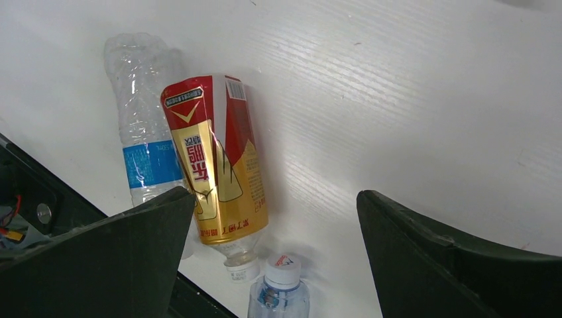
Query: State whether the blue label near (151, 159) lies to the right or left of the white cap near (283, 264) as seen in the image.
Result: left
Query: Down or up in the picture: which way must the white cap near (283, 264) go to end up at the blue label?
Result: up
